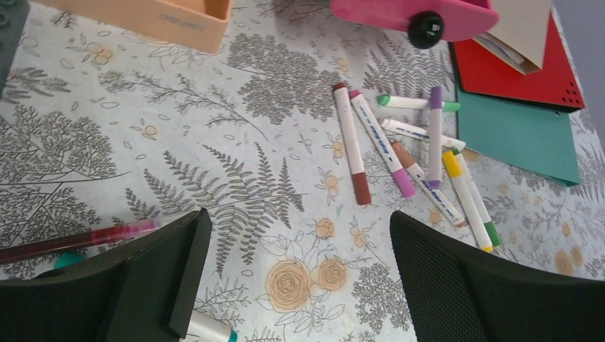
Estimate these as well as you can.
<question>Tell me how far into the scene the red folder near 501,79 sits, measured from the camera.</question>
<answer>Roughly 429 mm.</answer>
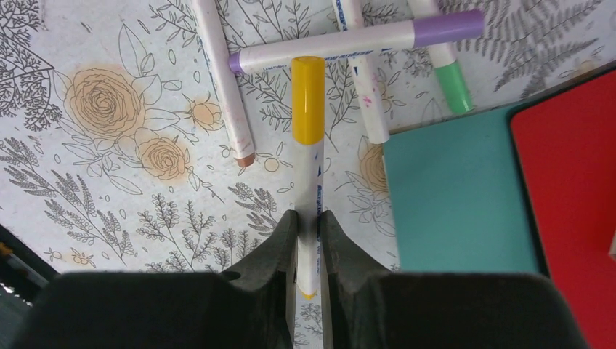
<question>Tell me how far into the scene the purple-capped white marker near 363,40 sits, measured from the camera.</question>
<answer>Roughly 149 mm.</answer>
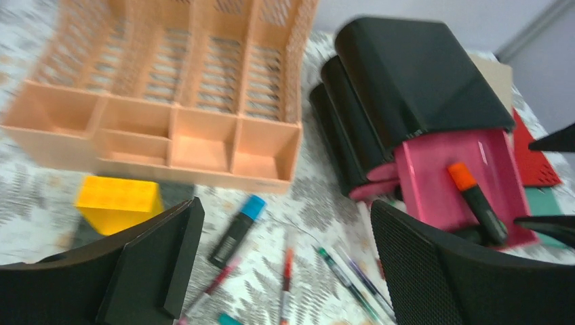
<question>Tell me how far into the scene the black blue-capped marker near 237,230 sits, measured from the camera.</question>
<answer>Roughly 377 mm.</answer>
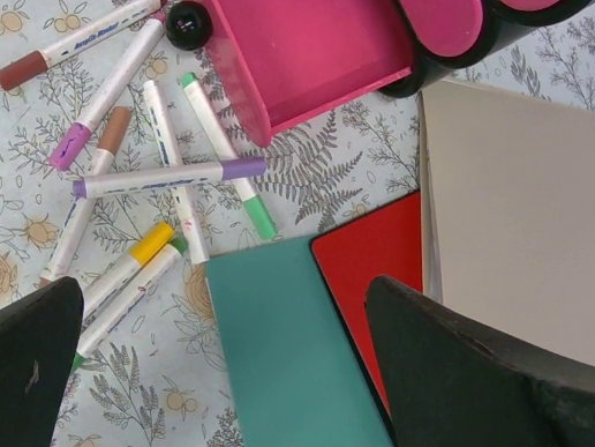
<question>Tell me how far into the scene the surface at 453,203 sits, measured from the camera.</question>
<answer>Roughly 386 mm.</answer>
